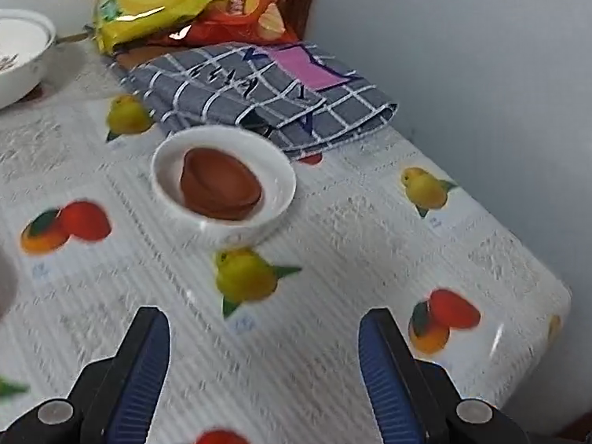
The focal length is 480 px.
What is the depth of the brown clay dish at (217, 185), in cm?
42.1
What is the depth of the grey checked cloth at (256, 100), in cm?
56.0
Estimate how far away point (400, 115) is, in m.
0.756
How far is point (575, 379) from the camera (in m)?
0.605
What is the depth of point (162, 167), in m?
0.403
